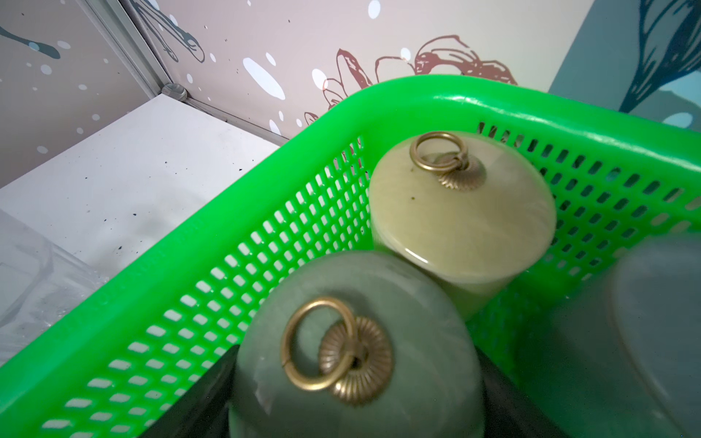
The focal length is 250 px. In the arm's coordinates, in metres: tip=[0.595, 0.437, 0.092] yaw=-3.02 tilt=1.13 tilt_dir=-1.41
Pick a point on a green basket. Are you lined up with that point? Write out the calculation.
Green basket: at (96, 379)
Where the gripper would land if lowered straight down: (353, 357)
Offset right in the picture ≈ -0.093 m
Offset up in the picture ≈ -0.009 m
Picture right, in the arm's axes = (cos(yaw), sin(yaw)) = (cos(-3.02), sin(-3.02)) = (-0.993, -0.121)
Picture up, in the arm's axes = (-sin(yaw), cos(yaw)) = (0.121, -0.993)
Move = offset right × picture right + offset up × picture up = -0.093 × (-0.993, -0.121) + (-0.009) × (0.121, -0.993) = (0.091, 0.020) m
New position = tip + move = (0.595, 0.437) + (0.091, 0.020) = (0.686, 0.457) m
Distance to move = √(0.091² + 0.020²) = 0.093 m
Lined up (within 0.02 m)? 0.093 ≥ 0.02, so no
